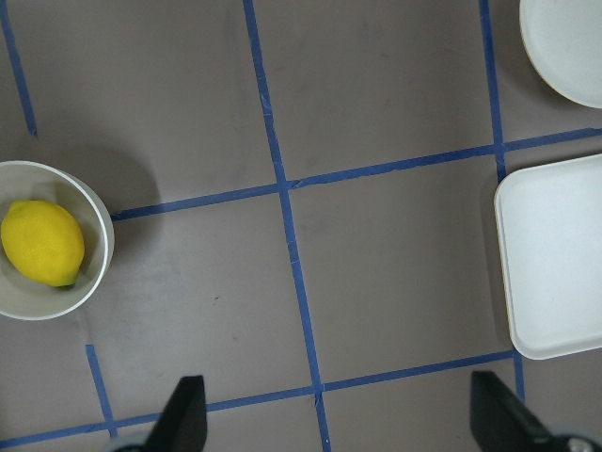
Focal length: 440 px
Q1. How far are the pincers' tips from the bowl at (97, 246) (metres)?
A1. 0.389 m

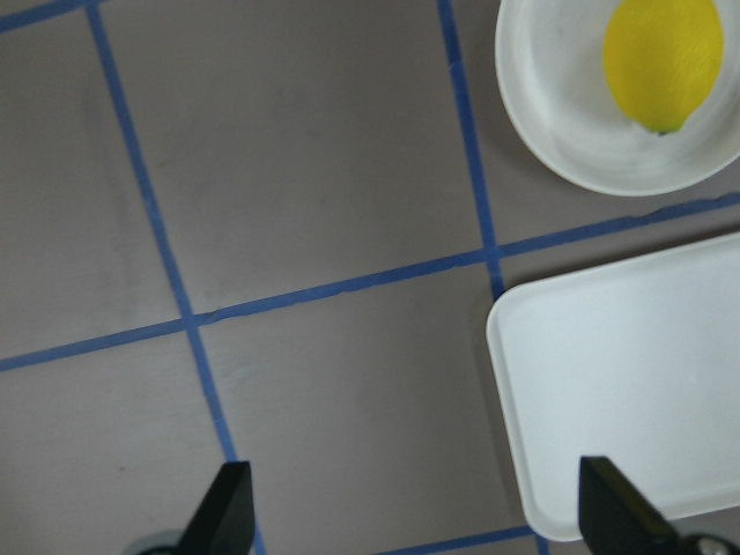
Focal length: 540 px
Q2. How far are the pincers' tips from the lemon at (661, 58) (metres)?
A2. 0.285 m

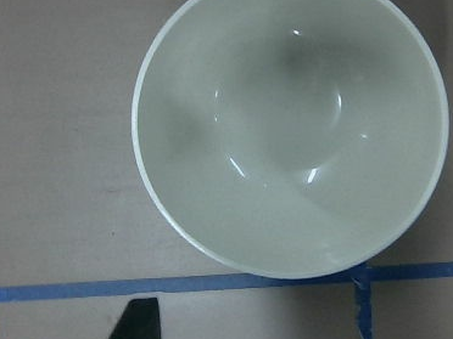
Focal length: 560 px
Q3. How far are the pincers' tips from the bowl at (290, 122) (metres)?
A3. 0.186 m

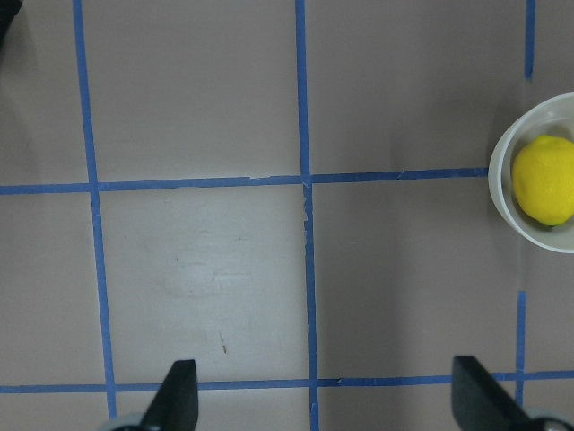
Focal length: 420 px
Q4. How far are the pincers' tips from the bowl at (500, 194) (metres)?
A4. 0.309 m

